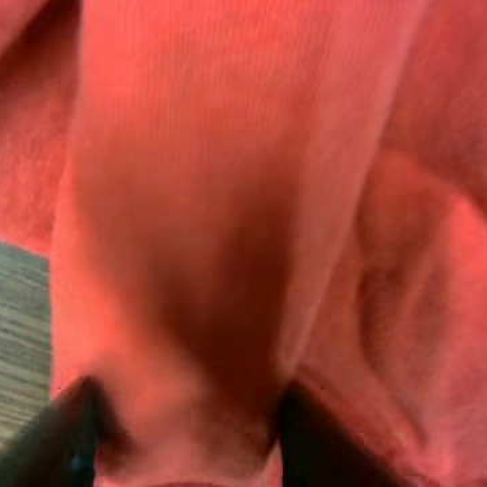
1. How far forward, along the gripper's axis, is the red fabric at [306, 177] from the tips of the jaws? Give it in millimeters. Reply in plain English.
Roughly 5 mm.
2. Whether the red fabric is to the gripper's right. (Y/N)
Y
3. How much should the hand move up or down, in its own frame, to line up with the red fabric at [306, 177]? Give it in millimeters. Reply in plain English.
Move 48 mm up.
